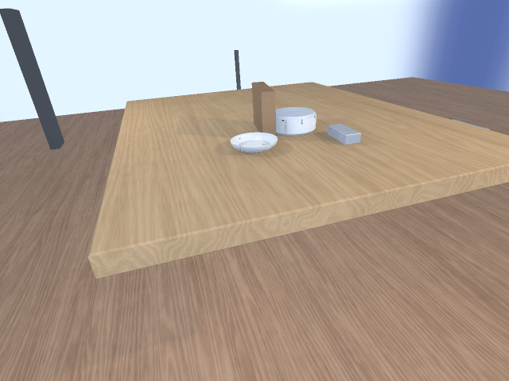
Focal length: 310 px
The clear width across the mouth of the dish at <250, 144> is 0.07 meters.
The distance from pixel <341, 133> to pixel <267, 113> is 0.13 meters.
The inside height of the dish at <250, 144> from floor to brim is 0.01 meters.
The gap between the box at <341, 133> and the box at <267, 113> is 0.09 meters.
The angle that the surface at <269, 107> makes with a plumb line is 0 deg.
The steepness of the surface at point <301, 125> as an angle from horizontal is 90 deg.
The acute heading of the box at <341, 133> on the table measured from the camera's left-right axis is 75 deg.
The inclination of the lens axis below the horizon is 27 deg.
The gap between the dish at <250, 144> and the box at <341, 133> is 0.10 meters.
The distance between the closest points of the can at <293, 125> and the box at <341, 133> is 0.03 meters.
